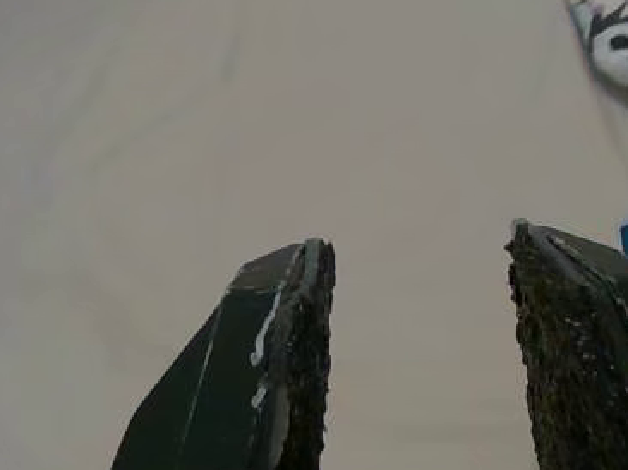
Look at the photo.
Depth-wise, pixel (443,131) exceeds pixel (196,415) by 48.0 cm.
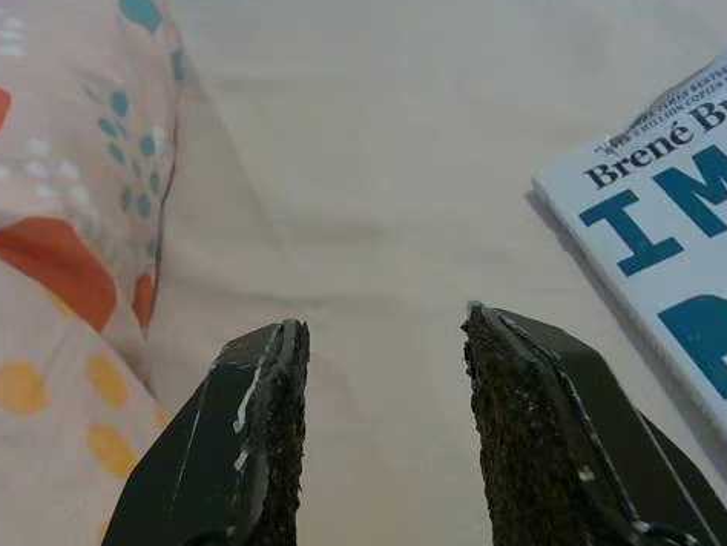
Depth-wise, pixel (537,77) exceeds pixel (144,482) by 29.4 cm.
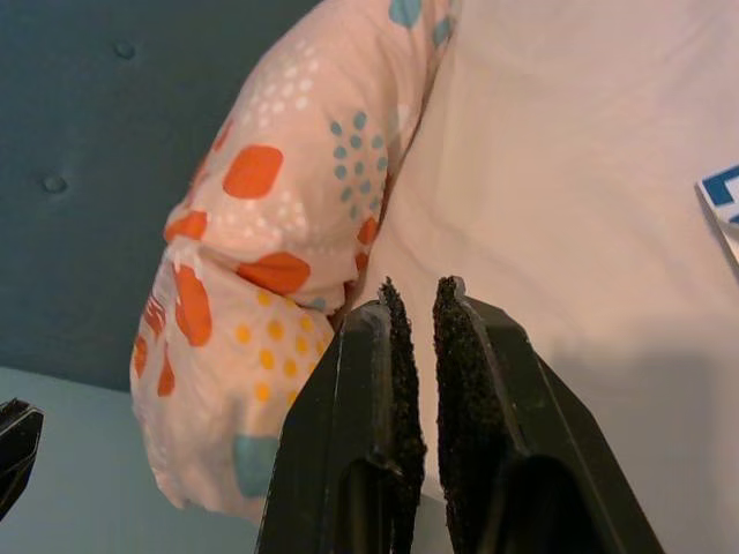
Depth-wise, pixel (618,201) exceeds pixel (295,421) by 23.2 cm.
